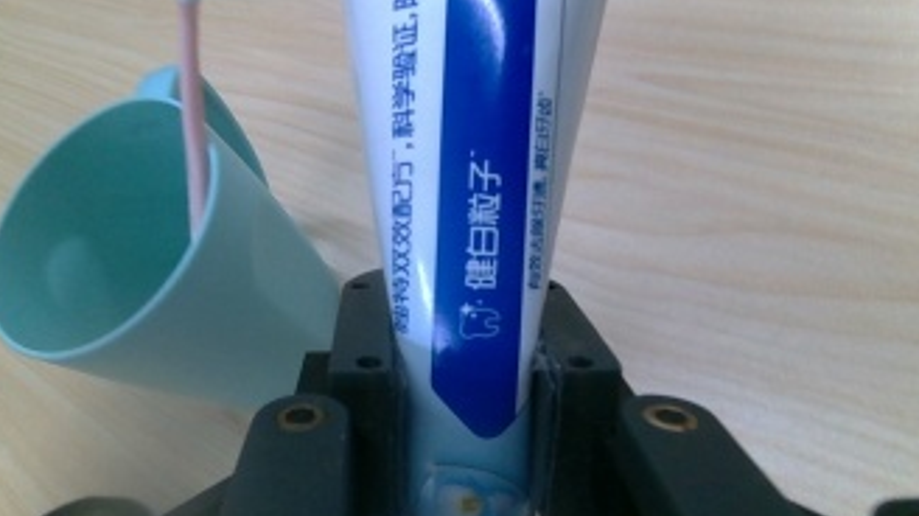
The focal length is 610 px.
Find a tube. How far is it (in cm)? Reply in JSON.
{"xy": [474, 18], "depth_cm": 6.9}
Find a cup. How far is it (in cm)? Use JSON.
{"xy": [219, 309], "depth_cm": 17.5}
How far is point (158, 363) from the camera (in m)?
0.175
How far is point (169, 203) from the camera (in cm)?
23.4
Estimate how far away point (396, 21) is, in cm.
7.2
